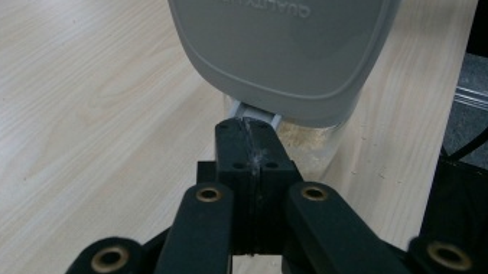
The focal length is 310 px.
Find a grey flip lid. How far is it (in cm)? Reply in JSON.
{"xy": [283, 12], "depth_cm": 9.8}
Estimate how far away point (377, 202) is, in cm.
20.1
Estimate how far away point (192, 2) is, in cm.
11.3
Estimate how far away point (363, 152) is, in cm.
22.6
